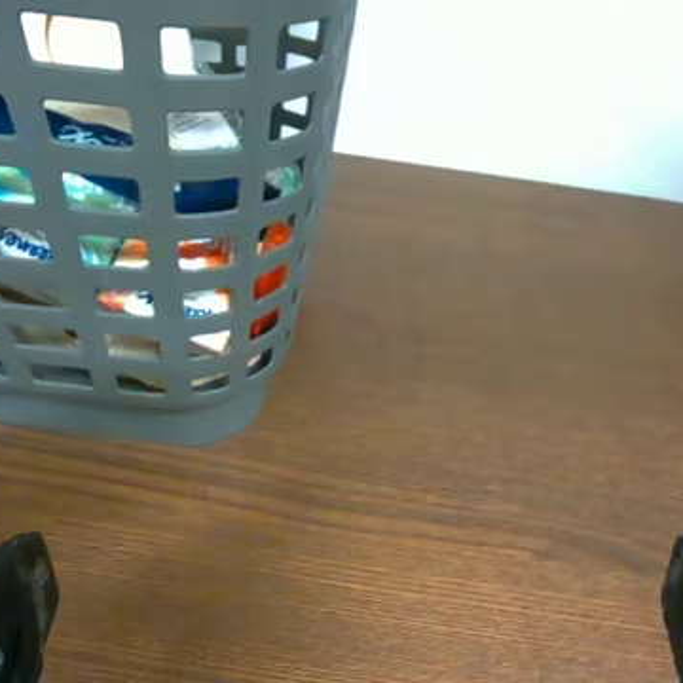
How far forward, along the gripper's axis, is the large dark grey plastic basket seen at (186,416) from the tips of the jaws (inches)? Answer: 6.9 in
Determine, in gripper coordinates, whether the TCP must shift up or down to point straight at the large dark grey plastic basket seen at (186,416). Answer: Down
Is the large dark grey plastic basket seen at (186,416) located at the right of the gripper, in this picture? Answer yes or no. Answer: No
